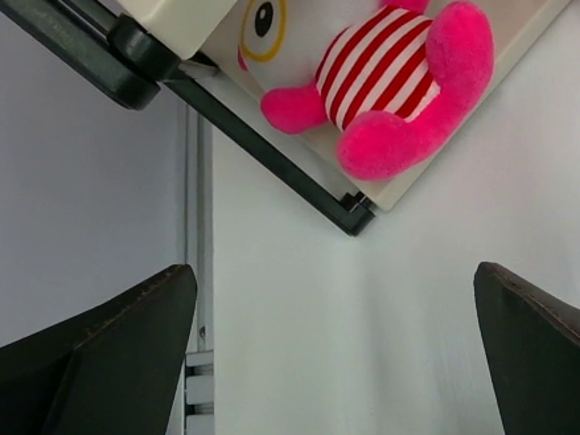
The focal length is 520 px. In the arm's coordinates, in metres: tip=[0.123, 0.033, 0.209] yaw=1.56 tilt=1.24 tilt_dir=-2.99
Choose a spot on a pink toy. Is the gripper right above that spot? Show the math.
Pink toy: at (341, 48)
Where the gripper would land: (474, 338)
Gap right in the picture ≈ -0.042 m
Gap up in the picture ≈ 0.157 m
Picture right, in the arm's axes = (cos(yaw), sin(yaw)) = (cos(1.56), sin(1.56)) = (0.011, 1.000)
Picture up, in the arm's axes = (-sin(yaw), cos(yaw)) = (-1.000, 0.011)
Move = gap right × picture right + gap up × picture up = -0.042 × (0.011, 1.000) + 0.157 × (-1.000, 0.011) = (-0.157, -0.040) m
Target = tip + move = (0.123, 0.033) + (-0.157, -0.040) = (-0.034, -0.007) m
Distance to move = √((-0.157)² + (-0.040)²) = 0.162 m
Lined up (within 0.02 m)? 0.162 ≥ 0.02, so no
